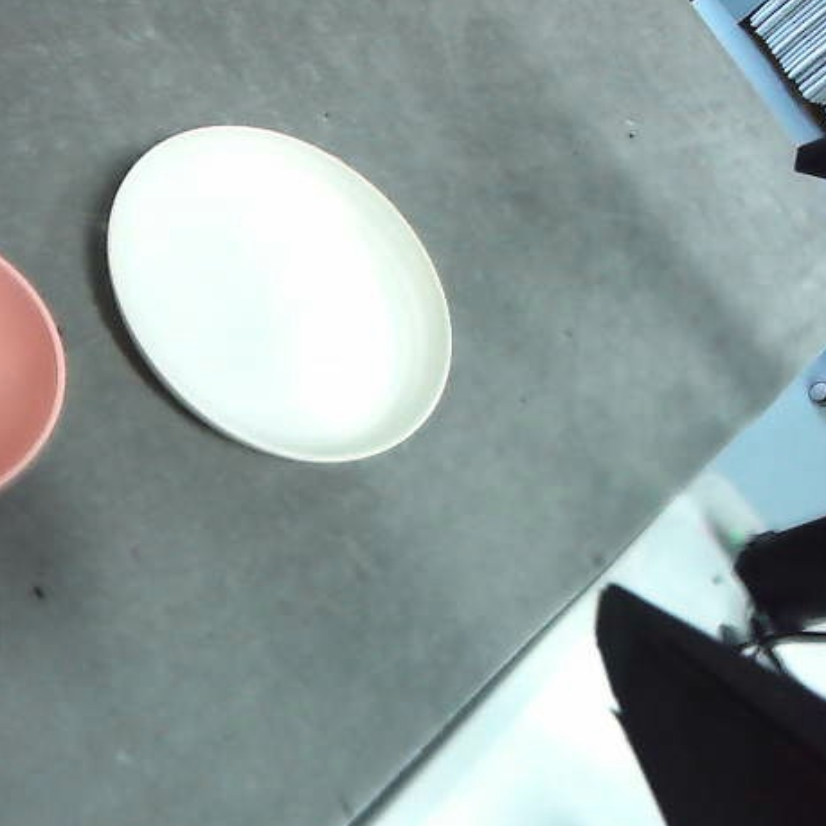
### what sideways direction should the white plate at (281, 297) move in to be centred in the image horizontally?
Right.

### Does the white plate at (281, 297) have a width above 20 inches? Write 1 for yes and 0 for no.
0

